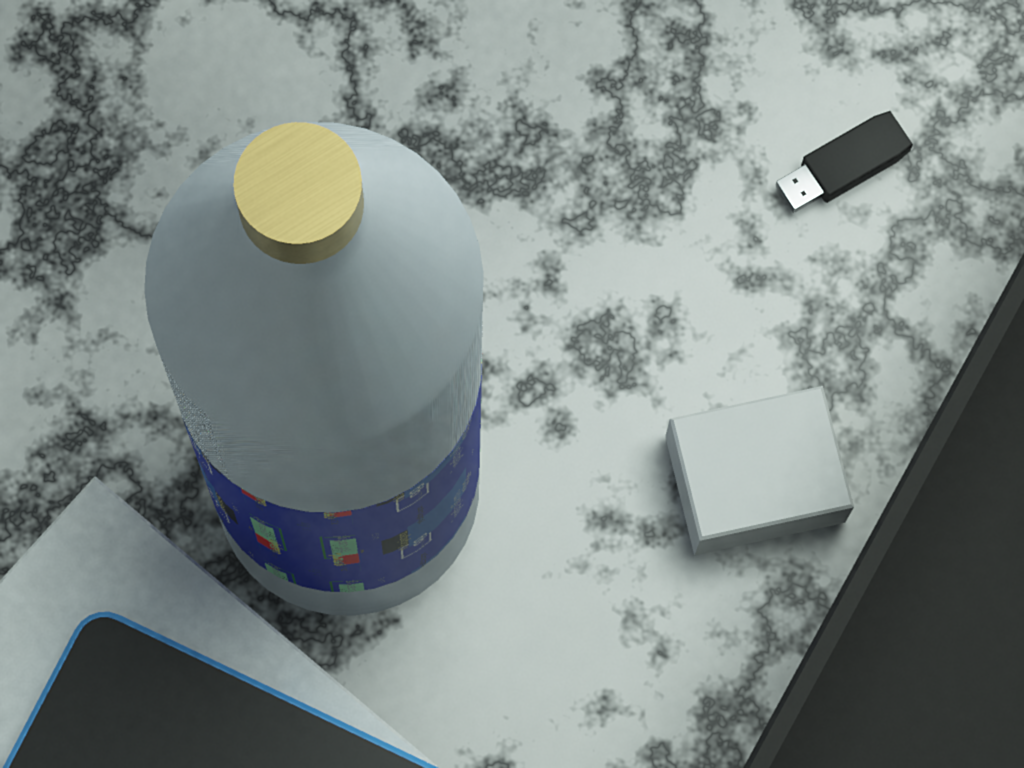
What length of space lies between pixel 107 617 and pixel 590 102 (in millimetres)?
258

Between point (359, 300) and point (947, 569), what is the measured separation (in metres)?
0.33

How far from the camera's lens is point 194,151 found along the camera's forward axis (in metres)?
1.03

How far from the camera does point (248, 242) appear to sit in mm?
712

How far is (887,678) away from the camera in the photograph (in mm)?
979

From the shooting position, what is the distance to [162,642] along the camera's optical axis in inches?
35.78

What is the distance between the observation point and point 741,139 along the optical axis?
1.03 meters

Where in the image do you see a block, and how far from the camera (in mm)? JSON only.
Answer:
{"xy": [758, 470], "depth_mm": 973}

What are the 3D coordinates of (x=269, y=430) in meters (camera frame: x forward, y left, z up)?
(0.758, 0.062, -0.012)

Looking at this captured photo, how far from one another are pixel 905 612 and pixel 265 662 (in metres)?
0.22

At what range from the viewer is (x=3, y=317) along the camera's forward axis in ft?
3.31

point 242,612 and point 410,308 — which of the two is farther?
point 242,612

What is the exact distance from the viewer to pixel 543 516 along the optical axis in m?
0.99

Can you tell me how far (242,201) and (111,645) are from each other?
0.25 m

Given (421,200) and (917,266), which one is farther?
(917,266)

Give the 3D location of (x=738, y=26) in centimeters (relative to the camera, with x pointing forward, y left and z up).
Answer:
(104.1, -7.9, 12.5)

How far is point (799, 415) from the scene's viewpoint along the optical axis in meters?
0.98
